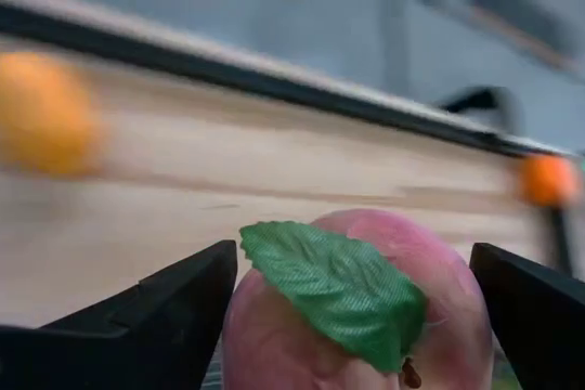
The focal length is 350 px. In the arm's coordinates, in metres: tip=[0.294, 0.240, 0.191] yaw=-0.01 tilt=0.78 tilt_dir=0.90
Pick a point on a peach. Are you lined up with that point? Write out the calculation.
Peach: pixel (359, 298)
Spot straight below the gripper: (361, 259)
Gap right in the picture ≈ -0.021 m
Gap up in the picture ≈ -0.010 m
Picture right, in the arm's axes = (cos(yaw), sin(yaw)) = (cos(-0.01), sin(-0.01)) = (1.000, -0.010)
Picture up, in the arm's axes = (-sin(yaw), cos(yaw)) = (0.010, 1.000)
Move = gap right × picture right + gap up × picture up = -0.021 × (1.000, -0.010) + (-0.010) × (0.010, 1.000) = (-0.021, -0.010) m
New position = tip + move = (0.294, 0.240) + (-0.021, -0.010) = (0.273, 0.230) m
Distance to move = √((-0.021)² + (-0.010)²) = 0.023 m
Lined up (within 0.02 m)? 0.023 ≥ 0.02, so no
